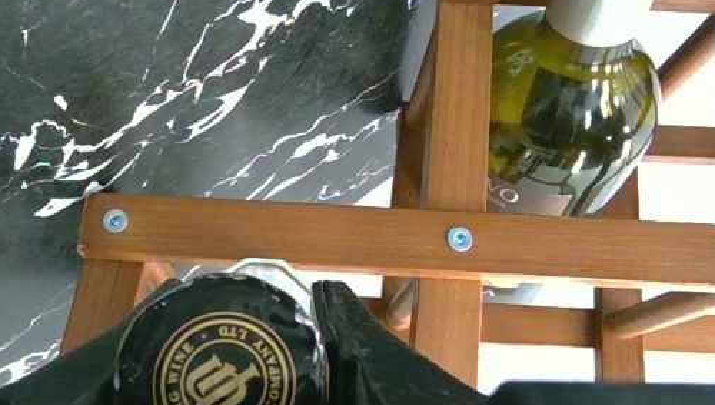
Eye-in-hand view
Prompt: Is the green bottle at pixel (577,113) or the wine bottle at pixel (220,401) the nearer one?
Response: wine bottle

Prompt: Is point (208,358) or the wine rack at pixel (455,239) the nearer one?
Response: point (208,358)

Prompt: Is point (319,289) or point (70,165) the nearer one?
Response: point (319,289)

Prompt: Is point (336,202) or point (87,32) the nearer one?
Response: point (87,32)

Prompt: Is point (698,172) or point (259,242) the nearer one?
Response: point (259,242)

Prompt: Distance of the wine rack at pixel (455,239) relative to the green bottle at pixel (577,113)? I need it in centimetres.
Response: 7.1

